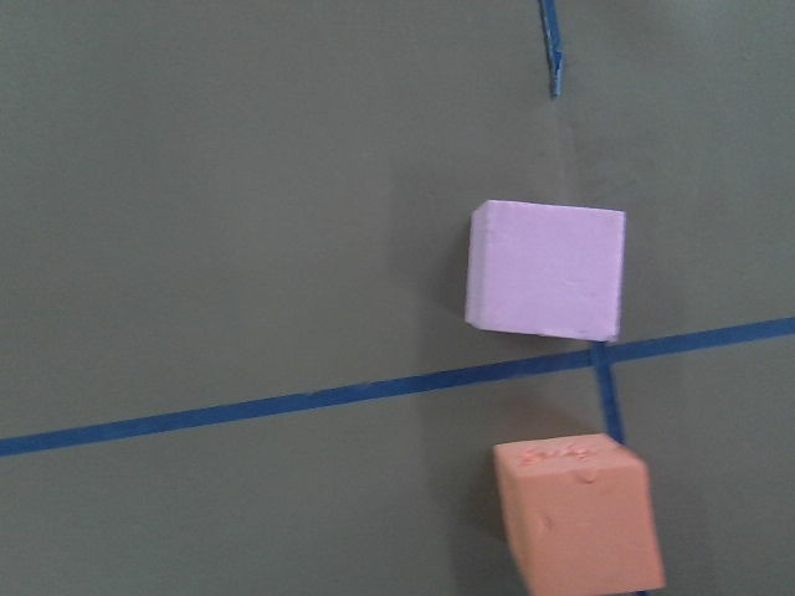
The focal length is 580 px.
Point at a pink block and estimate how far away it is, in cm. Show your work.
Location: (544, 261)
Endpoints: (540, 334), (551, 206)
Apparent size = sqrt((551 - 540)**2 + (334 - 206)**2) = 128 px
Real size ~ 5.8 cm
Distance = focal length * real size / apparent size = 580 * 5.8 / 128 = 26.3 cm
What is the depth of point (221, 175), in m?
0.320
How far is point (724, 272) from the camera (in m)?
0.320
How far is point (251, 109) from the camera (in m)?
0.318
